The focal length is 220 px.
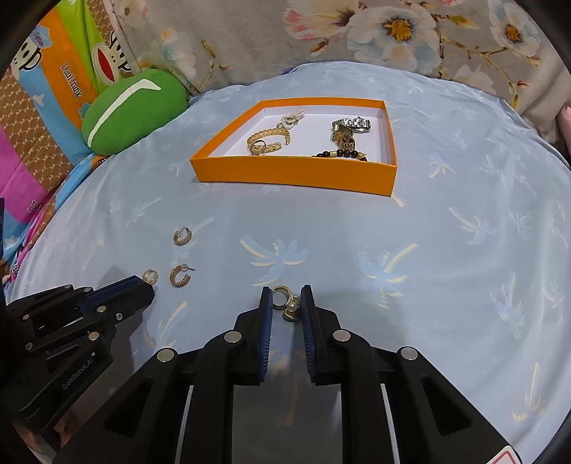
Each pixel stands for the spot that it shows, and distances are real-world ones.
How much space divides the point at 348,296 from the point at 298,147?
19.4cm

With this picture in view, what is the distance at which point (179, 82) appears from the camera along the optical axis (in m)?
0.498

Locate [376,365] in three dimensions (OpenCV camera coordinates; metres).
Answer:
(0.030, 0.042, 0.060)

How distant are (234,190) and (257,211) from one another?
0.150ft

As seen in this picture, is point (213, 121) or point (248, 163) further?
point (213, 121)

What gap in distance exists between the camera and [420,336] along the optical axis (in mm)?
101

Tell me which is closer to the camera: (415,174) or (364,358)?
(364,358)

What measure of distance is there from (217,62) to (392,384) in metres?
0.705

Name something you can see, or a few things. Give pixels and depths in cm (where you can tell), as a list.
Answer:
- pearl (290, 302): 12.7 cm
- hoop earrings (180, 276)

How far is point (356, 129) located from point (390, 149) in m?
0.087

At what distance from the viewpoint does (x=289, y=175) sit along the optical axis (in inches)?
7.68

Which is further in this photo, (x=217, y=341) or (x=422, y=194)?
(x=422, y=194)

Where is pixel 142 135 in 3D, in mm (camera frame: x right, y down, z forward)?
(-398, -291, 466)

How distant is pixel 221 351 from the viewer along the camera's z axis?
6.9cm

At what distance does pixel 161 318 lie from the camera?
134 mm

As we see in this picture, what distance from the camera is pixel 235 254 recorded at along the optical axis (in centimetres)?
16.2

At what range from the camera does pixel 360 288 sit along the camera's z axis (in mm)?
129

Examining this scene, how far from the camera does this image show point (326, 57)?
394 millimetres
